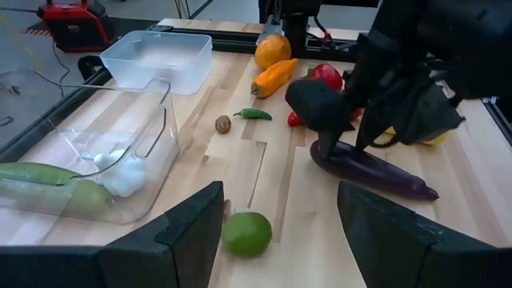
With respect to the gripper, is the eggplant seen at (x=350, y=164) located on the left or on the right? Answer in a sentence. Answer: I'd say right.
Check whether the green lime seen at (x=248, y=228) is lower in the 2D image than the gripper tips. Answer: Yes.
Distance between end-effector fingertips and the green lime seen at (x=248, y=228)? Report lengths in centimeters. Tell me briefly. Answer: Looks like 16.6 cm.
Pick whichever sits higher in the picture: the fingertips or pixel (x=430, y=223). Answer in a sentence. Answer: In the picture, the fingertips appear higher than pixel (x=430, y=223).
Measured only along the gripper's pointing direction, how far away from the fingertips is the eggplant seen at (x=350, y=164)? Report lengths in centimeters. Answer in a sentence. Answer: It's 21.0 cm.
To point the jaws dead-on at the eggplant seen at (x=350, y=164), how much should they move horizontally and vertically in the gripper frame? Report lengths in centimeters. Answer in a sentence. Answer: The alignment correction needed for the eggplant seen at (x=350, y=164) in the gripper's frame is 10.8 cm to the right and 8.0 cm down.
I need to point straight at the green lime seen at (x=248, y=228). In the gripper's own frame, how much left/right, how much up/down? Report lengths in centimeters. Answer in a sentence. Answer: Shift 2.1 cm to the left and 11.2 cm down.
